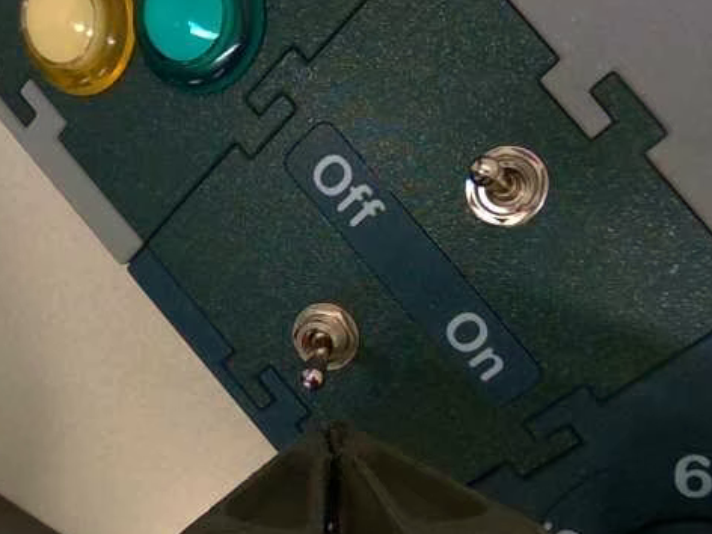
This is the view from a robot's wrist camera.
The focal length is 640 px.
Prompt: Does the twin toggle have to move left or right to be centred horizontally in the picture?
Response: Left

Prompt: Looking at this image, is the twin toggle placed to the right or the left of the bottom switch?
Response: Right

Prompt: Is the twin toggle too wide for gripper fingers that max out at 4.4 centimeters? True or false?
Response: False

